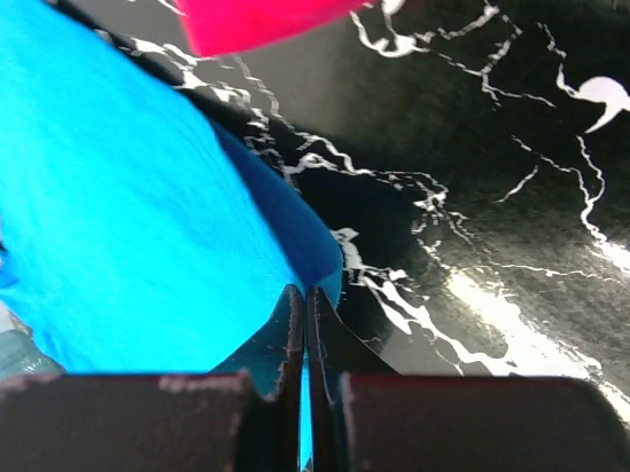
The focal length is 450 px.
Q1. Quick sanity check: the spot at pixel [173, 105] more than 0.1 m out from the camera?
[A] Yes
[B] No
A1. [A]

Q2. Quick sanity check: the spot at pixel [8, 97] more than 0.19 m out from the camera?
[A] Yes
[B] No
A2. [A]

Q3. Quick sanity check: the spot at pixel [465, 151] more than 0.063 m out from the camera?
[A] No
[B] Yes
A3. [B]

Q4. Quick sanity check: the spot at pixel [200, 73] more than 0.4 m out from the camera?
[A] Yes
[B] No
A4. [B]

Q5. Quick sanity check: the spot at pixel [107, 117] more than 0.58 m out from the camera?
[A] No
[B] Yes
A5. [A]

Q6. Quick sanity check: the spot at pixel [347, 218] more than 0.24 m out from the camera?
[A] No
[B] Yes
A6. [A]

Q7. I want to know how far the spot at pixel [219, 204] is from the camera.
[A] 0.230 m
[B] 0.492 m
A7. [A]

